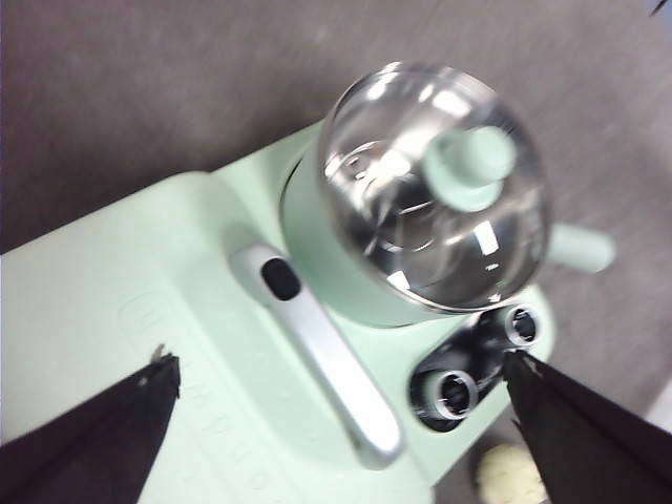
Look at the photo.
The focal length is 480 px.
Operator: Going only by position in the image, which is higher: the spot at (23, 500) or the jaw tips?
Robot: The jaw tips
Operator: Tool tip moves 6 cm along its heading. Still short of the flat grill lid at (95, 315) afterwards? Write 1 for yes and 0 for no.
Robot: 1
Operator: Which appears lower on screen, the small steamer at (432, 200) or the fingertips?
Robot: The fingertips
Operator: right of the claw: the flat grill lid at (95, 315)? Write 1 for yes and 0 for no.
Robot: 0
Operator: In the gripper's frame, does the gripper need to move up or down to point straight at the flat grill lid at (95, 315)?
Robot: Down
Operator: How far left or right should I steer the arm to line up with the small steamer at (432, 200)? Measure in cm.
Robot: Right 4.9 cm
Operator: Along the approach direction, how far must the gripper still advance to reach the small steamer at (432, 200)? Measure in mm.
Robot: About 160 mm
